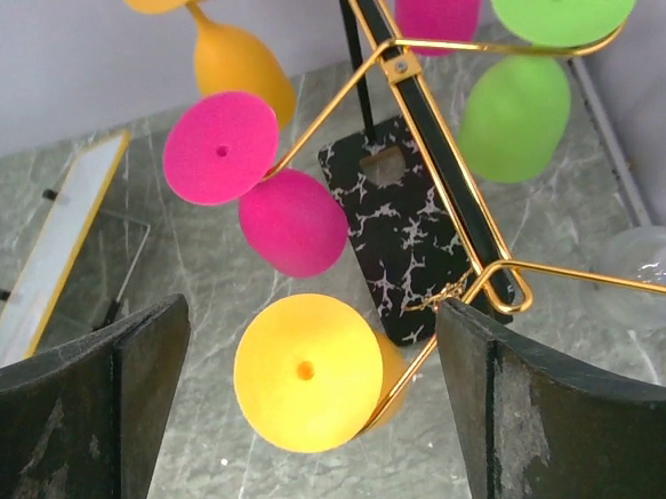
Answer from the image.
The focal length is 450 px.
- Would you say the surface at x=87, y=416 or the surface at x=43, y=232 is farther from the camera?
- The surface at x=43, y=232
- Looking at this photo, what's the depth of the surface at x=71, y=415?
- 0.080 m
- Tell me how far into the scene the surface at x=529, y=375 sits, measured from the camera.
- 0.082 m
